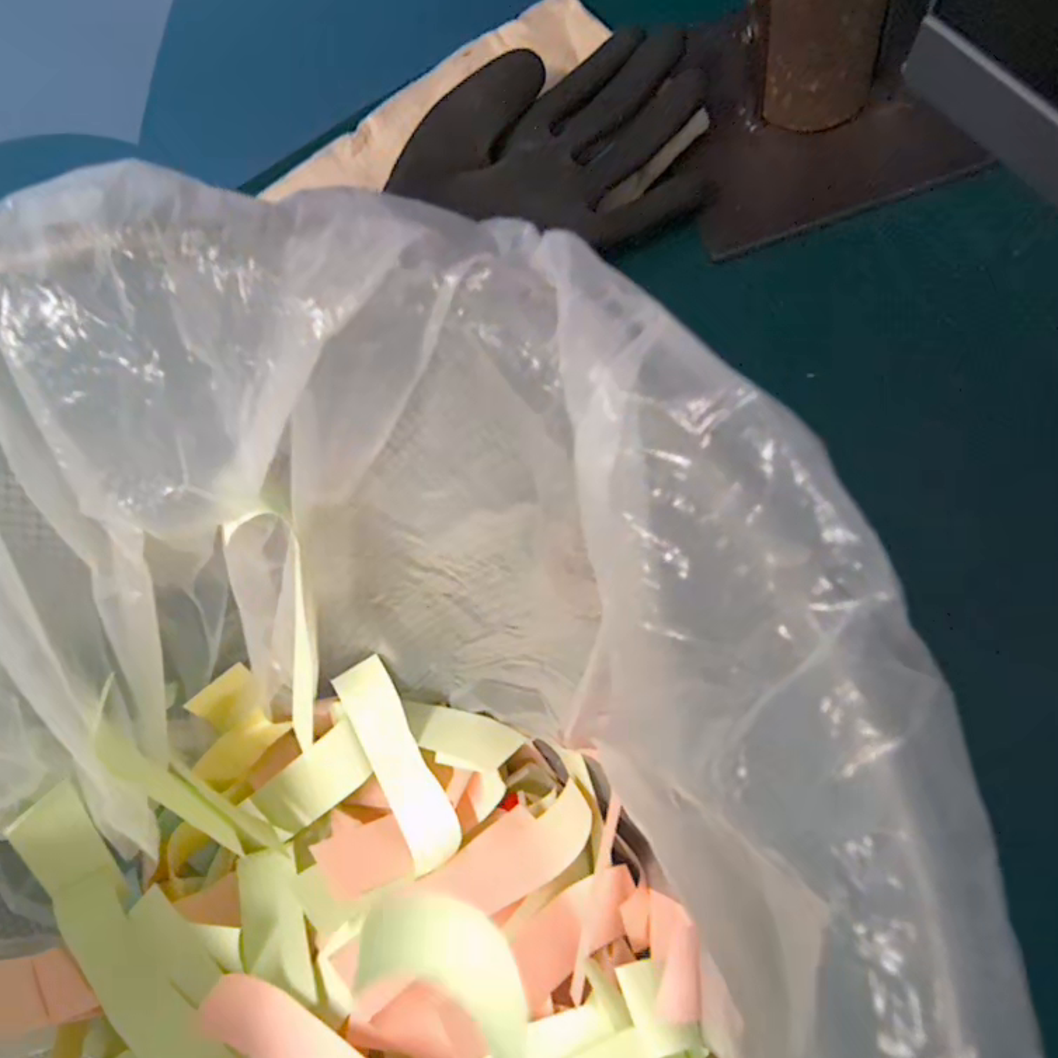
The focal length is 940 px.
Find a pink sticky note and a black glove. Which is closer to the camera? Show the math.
Pink sticky note: pixel (253, 1015), depth ≈ 27.1 cm
Black glove: pixel (515, 149), depth ≈ 48.4 cm
Comparison: 27.1 < 48.4
Answer: pink sticky note
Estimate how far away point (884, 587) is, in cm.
11.0
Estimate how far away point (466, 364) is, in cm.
14.9
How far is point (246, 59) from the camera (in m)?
0.545
